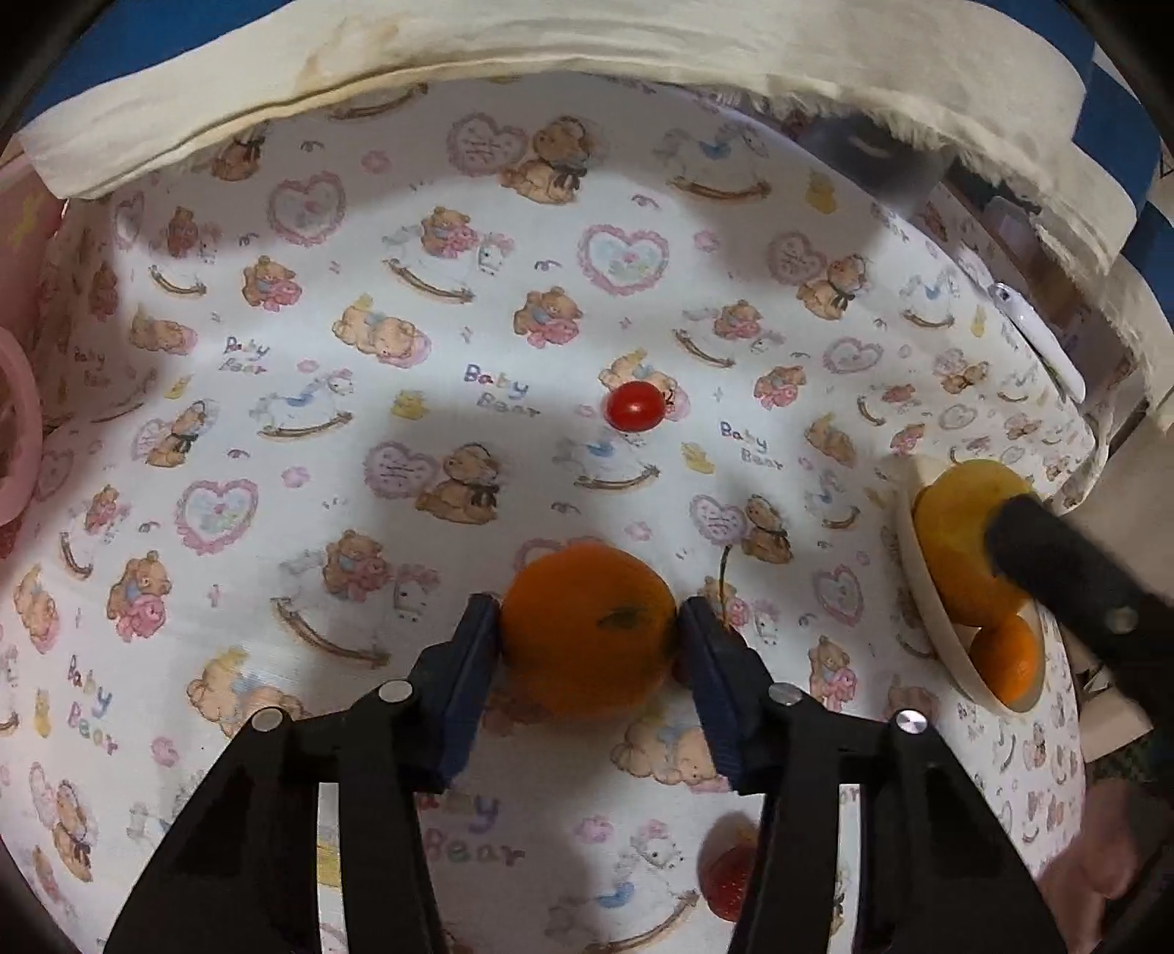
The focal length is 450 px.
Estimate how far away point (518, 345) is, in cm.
20.0
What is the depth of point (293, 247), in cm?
13.8
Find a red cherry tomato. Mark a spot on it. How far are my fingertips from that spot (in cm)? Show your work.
Where the fingertips would meet: at (583, 607), depth: about 13.1 cm
Red cherry tomato: at (633, 405), depth: about 19.3 cm
Forward = object depth - fingertip depth = 19.3 - 13.1 = 6.2 cm
Right of the fingertips: about 2.2 cm
Down from the fingertips: about -7.2 cm
Distance = sqrt(forward^2 + right^2 + down^2) = sqrt(6.2^2 + 2.2^2 + (-7.2)^2) = 9.8 cm
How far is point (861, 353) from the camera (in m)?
0.196
